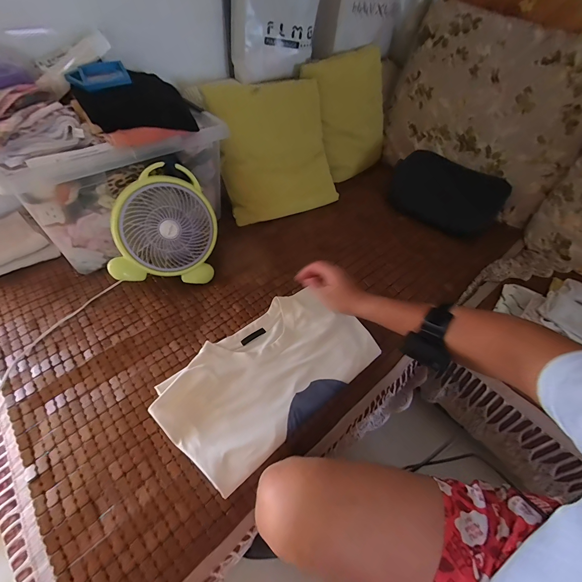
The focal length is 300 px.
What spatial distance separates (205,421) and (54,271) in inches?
22.02

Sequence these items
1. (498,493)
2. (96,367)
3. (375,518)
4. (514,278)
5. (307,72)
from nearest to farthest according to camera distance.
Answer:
(375,518) → (498,493) → (96,367) → (514,278) → (307,72)

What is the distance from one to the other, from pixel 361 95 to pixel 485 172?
0.551 meters

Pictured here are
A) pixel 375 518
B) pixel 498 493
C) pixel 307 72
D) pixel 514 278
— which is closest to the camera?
pixel 375 518

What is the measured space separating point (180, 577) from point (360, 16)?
1512 mm

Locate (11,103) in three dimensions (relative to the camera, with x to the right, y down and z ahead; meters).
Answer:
(-0.553, -0.371, 0.597)

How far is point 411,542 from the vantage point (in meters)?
0.372

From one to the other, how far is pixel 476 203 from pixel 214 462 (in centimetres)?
120.1

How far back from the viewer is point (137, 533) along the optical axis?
445 millimetres

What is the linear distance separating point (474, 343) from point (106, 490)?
0.602m

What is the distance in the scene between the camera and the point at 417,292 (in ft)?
2.613

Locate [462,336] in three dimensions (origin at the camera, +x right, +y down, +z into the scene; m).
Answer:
(0.249, 0.065, 0.438)

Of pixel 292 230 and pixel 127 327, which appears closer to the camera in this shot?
pixel 127 327

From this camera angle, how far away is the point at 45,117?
1.865ft

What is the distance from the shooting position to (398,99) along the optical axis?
1224mm

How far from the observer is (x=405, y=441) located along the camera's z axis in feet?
2.847

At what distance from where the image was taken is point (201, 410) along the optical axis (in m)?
0.541

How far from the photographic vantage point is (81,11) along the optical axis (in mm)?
1111

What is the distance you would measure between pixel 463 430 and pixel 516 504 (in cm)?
44.8

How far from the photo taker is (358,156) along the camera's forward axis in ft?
4.004

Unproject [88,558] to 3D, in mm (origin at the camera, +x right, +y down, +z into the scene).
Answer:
(-287, 378, 427)

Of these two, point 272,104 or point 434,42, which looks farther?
point 434,42

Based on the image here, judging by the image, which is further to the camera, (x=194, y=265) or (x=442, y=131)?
(x=442, y=131)
